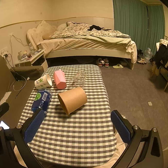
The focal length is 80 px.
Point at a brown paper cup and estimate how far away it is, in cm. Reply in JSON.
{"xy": [72, 100], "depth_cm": 26.4}
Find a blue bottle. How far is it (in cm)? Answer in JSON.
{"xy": [41, 100], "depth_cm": 28.1}
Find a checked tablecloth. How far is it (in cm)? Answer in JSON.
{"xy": [72, 135], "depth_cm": 23.7}
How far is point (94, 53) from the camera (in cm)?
132.6
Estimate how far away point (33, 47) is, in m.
1.26
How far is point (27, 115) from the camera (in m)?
0.30
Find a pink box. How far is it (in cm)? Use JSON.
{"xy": [59, 80], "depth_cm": 37.8}
